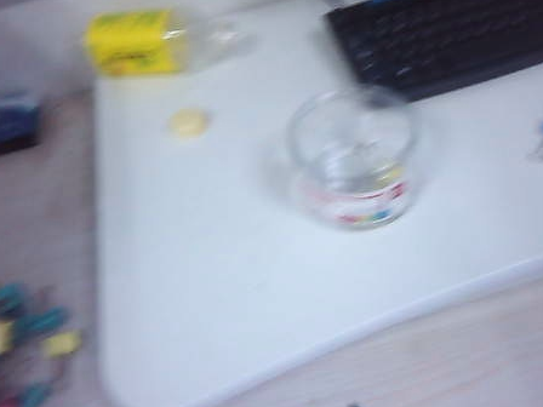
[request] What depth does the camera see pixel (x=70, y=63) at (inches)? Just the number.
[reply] 27.7
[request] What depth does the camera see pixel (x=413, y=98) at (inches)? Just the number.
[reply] 20.1
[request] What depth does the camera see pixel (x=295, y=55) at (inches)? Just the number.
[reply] 23.8
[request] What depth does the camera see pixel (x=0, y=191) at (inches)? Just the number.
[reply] 25.1
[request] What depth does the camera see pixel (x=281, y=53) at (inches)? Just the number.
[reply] 24.0
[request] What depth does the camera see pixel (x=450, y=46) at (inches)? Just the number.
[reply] 20.5
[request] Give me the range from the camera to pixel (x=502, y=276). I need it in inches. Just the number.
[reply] 15.1
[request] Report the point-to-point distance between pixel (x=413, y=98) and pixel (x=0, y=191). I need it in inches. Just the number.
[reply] 17.9
